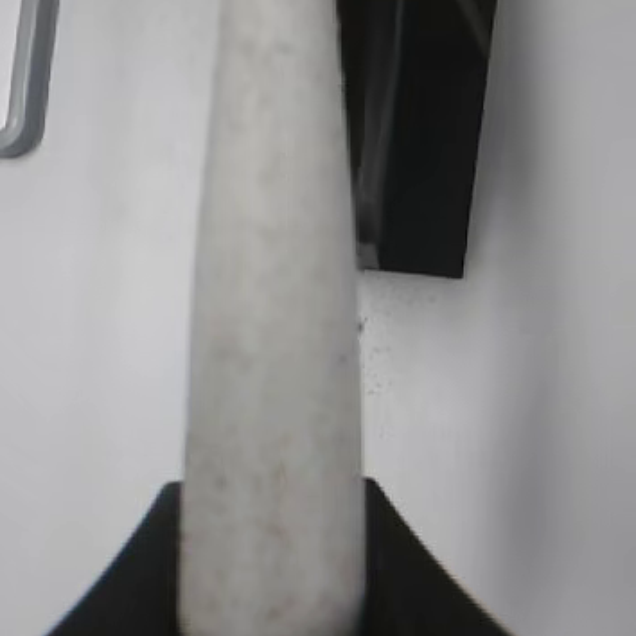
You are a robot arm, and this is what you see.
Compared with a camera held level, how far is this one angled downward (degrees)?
Roughly 84 deg.
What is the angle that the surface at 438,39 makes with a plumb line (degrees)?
Roughly 4 deg.
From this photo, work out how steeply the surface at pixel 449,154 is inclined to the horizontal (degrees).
Roughly 5 deg.
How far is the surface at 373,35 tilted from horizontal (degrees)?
Roughly 54 deg.
